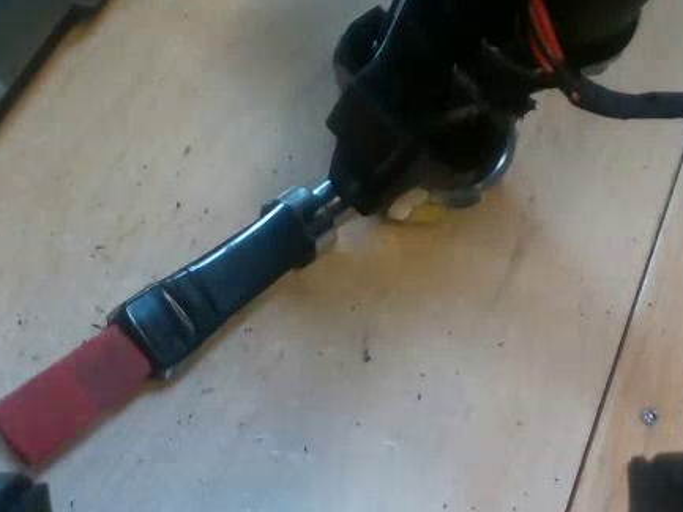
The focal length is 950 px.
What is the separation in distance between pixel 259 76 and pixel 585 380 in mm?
172

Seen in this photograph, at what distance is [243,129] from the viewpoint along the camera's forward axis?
1.214ft

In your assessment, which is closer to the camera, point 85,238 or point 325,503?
point 325,503

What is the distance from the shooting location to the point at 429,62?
26.6 centimetres

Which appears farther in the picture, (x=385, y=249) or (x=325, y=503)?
(x=385, y=249)

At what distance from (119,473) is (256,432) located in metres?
0.045

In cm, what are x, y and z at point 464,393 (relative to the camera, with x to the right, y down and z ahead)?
(4.2, 4.7, 32.7)

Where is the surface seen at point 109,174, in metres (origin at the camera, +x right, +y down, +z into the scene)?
(-0.085, -0.030, 0.351)

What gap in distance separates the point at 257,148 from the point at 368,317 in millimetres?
81

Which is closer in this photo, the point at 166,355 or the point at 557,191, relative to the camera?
the point at 166,355

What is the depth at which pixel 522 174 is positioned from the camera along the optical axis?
1.243ft

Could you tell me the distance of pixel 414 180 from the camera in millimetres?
301

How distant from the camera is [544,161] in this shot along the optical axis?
0.383 m

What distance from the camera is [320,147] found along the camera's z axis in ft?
1.218

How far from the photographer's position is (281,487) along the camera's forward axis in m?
0.301

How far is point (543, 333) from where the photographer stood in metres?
0.344

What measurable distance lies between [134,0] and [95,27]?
21mm

